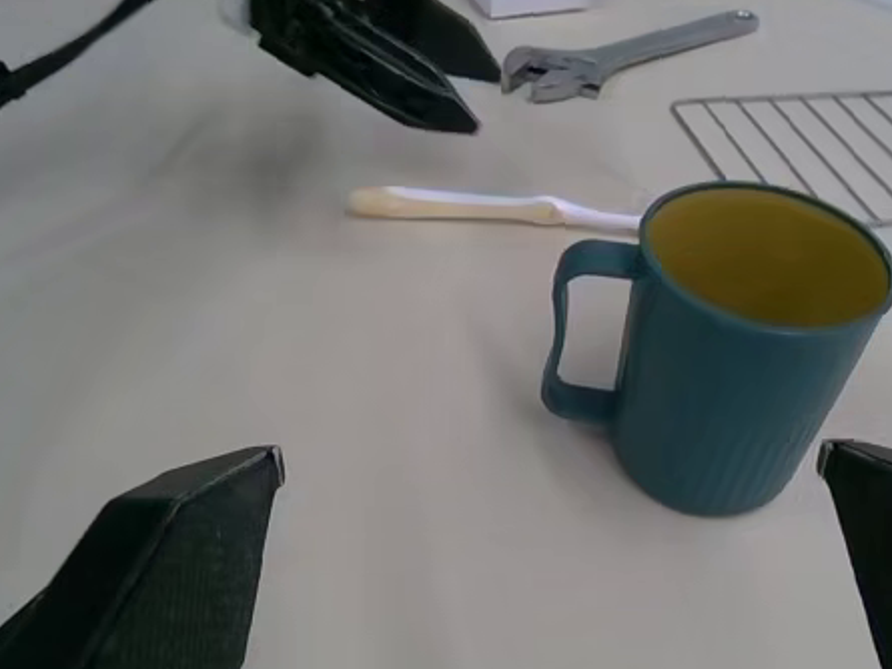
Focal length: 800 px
Q: Given the toothbrush and the smooth teal mug, return the one closer to the camera.
A: Looks like the smooth teal mug.
Q: How wide is the smooth teal mug where the fingers would close on it? Report lengths in centimetres. Roughly is fine.
A: Approximately 10 cm.
Q: Distance between the smooth teal mug located at (730, 379) and the toothbrush located at (375, 201) please
Report lengths in centimetres. Roughly is fine.
A: It comes to 24 cm.
